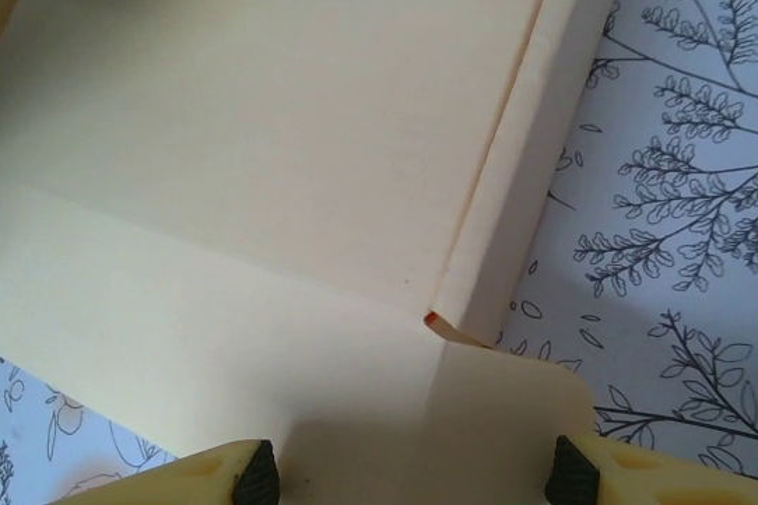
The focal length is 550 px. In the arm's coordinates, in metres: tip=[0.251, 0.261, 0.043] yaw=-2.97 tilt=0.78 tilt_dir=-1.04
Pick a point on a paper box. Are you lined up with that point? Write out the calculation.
Paper box: at (258, 151)
Spot straight below the gripper: (416, 463)
Offset right in the picture ≈ -0.027 m
Offset up in the picture ≈ 0.057 m
Picture right, in the arm's axes = (cos(yaw), sin(yaw)) = (cos(-2.97), sin(-2.97)) = (-0.985, -0.171)
Picture up, in the arm's axes = (-sin(yaw), cos(yaw)) = (0.171, -0.985)
Move = offset right * picture right + offset up * picture up = -0.027 * (-0.985, -0.171) + 0.057 * (0.171, -0.985) = (0.036, -0.052) m
New position = tip + move = (0.251, 0.261) + (0.036, -0.052) = (0.287, 0.209) m
Length of the move = sqrt(0.036^2 + (-0.052)^2) = 0.063 m
Lined up (within 0.02 m)? 0.063 >= 0.02, so no
